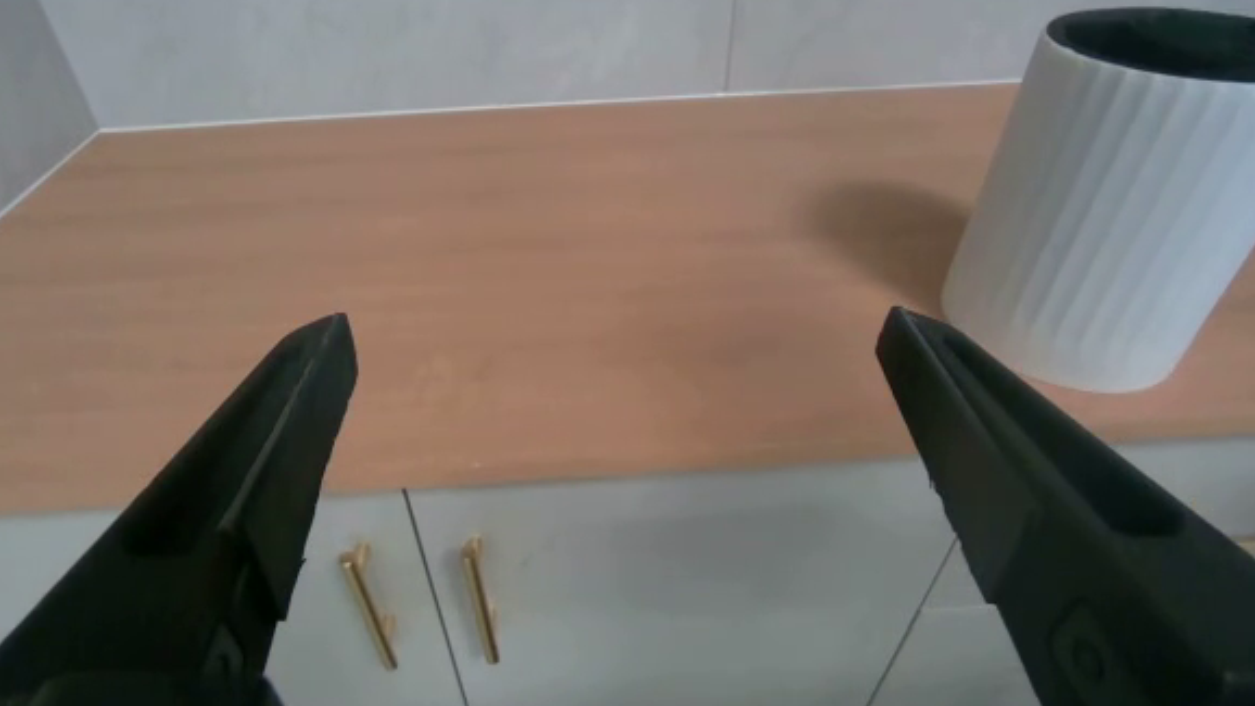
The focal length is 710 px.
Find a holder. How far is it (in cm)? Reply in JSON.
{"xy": [1104, 196], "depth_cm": 39.2}
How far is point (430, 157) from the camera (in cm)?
77.7
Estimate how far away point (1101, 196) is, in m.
0.39
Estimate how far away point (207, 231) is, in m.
0.65
